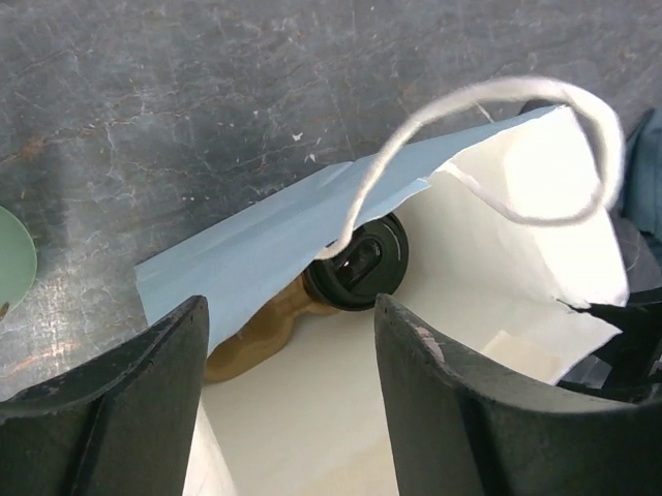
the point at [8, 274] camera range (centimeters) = 27.7
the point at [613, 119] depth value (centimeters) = 59.4
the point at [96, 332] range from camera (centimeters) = 37.8
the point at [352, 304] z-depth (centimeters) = 35.7
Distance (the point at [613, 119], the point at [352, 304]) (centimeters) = 46.5
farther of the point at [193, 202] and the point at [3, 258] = point at [193, 202]
